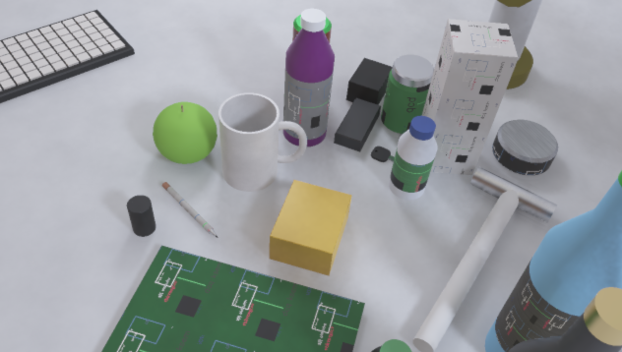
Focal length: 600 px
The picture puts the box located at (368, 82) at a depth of eighty-nine centimetres.
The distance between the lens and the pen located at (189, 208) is seventy-six centimetres.
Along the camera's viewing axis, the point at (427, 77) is eighty-one centimetres out.
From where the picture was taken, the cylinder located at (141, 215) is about seventy centimetres away.
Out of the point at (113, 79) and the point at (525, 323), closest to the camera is the point at (525, 323).
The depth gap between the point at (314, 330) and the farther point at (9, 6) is thirty-seven centimetres.
